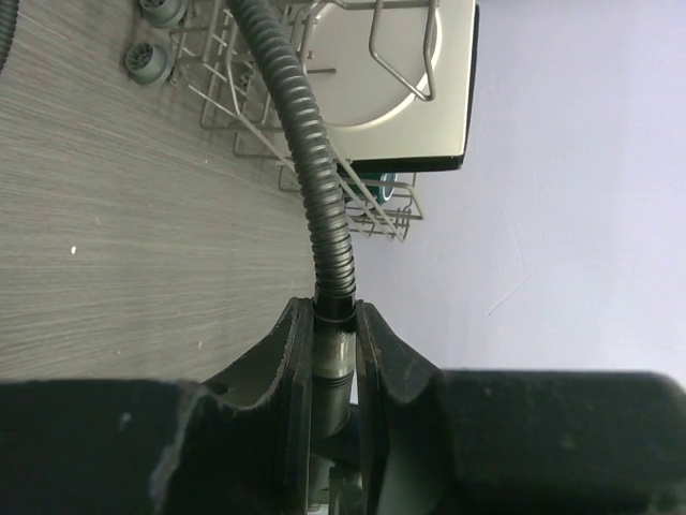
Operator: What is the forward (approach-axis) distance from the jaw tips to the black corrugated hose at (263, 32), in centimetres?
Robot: 4
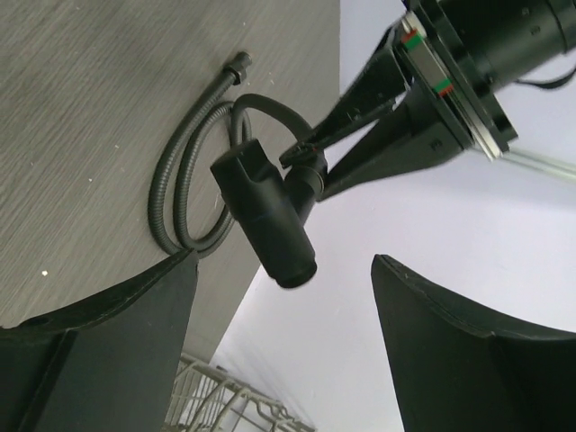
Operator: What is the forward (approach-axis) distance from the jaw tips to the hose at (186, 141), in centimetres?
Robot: 21
